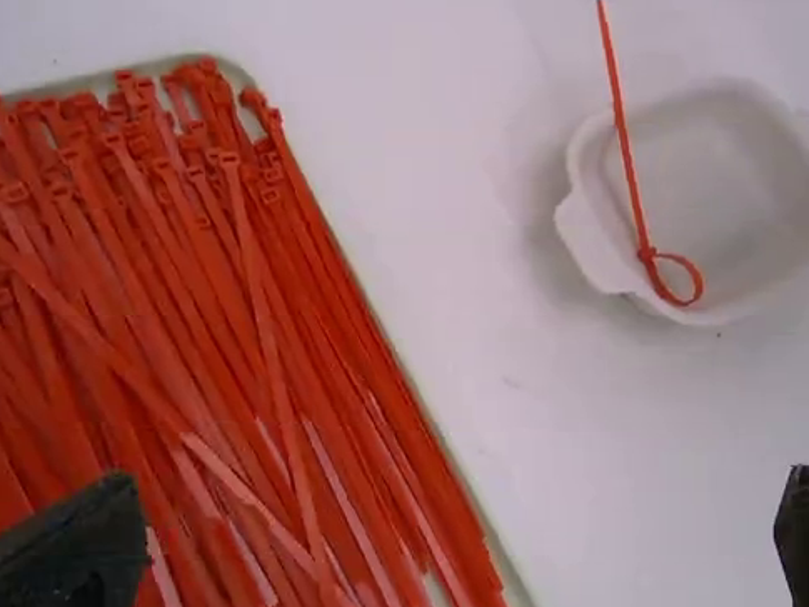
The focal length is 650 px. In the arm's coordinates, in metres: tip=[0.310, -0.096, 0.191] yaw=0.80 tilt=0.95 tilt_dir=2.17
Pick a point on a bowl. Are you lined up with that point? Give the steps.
Bowl: at (596, 237)
Spot straight below the gripper: (335, 565)
Gap right in the image ≈ 0.124 m
Gap up in the image ≈ 0.161 m
Image right, in the arm's axes = (cos(yaw), sin(yaw)) = (cos(0.80), sin(0.80)) = (0.697, 0.717)
Image up, in the arm's axes = (-sin(yaw), cos(yaw)) = (-0.717, 0.697)
Move = gap right · image right + gap up · image up = 0.124 · (0.697, 0.717) + 0.161 · (-0.717, 0.697) = (-0.029, 0.201) m
Target = tip + move = (0.310, -0.096) + (-0.029, 0.201) = (0.281, 0.105) m
Length of the move = √((-0.029)² + 0.201²) = 0.203 m
Lined up (within 0.02 m)? 0.203 ≥ 0.02, so no
